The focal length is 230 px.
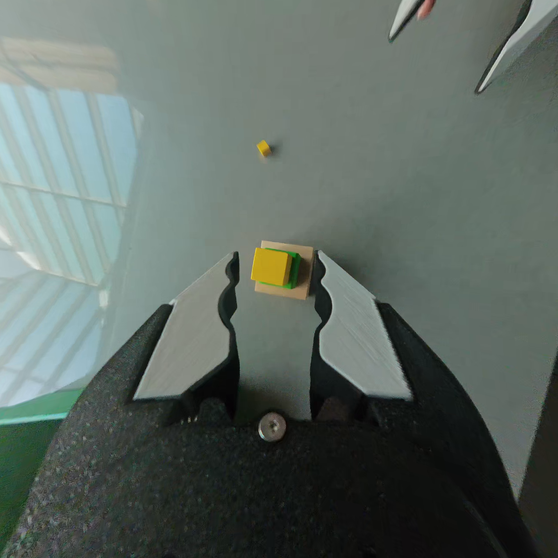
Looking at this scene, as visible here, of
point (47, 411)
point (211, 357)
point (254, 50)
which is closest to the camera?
point (211, 357)

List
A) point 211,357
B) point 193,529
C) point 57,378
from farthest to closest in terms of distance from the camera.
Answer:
point 57,378
point 211,357
point 193,529

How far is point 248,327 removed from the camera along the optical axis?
0.28 m

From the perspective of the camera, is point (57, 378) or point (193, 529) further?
point (57, 378)

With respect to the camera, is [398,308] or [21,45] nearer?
[398,308]

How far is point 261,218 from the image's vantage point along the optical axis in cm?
28.0

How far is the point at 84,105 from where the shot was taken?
323 millimetres

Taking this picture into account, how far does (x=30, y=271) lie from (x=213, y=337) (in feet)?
1.40

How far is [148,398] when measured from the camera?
6.2 centimetres

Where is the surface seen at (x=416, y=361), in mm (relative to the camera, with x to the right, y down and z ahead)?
(42, 25, 72)

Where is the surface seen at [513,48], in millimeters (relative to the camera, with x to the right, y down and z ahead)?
(168, -165, 167)

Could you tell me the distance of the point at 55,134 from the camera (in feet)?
1.09

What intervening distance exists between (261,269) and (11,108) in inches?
19.03

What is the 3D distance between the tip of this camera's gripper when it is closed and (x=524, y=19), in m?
0.23

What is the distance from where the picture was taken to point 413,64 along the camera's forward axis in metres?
0.25

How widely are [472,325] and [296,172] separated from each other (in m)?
0.25

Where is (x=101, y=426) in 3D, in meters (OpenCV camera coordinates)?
(-0.042, 0.035, 0.055)

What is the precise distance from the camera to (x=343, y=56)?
26.3 centimetres

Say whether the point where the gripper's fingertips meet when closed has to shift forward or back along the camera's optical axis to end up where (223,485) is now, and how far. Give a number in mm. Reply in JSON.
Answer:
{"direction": "back", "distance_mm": 109}

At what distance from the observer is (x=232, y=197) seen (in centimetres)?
28.7

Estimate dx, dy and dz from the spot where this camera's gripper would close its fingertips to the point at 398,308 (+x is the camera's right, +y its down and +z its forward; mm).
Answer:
(130, 47, 100)

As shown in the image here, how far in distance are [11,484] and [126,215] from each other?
361mm

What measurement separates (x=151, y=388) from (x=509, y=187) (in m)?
0.34

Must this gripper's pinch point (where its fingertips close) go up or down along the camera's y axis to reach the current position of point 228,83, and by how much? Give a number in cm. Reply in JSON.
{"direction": "up", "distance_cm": 22.4}

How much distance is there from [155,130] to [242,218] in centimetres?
16.8

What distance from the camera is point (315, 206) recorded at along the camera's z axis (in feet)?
0.88

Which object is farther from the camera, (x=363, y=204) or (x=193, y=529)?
(x=363, y=204)
